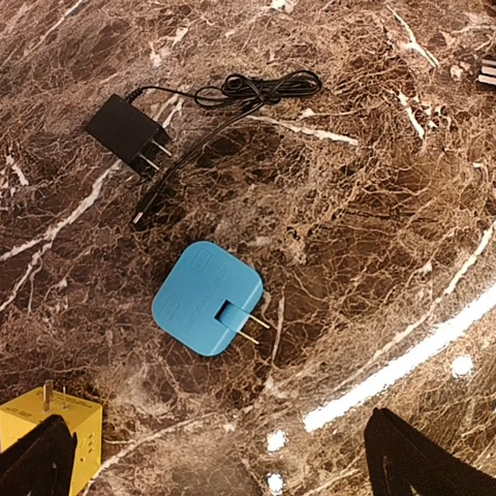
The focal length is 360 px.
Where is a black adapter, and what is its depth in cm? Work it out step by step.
Position in the image: (136, 138)
Opposite edges: (116, 155), (147, 116)
Size in pixels = √((147 - 116)² + (155 - 116)²) = 50 px
True size ≈ 3.4 cm
Distance = focal length · true size / size in pixels = 360 · 3.4 / 50 = 24.5 cm
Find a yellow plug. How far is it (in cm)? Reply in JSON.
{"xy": [27, 410], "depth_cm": 20.4}
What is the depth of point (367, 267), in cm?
22.6
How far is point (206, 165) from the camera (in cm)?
24.4
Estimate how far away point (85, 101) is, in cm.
26.1
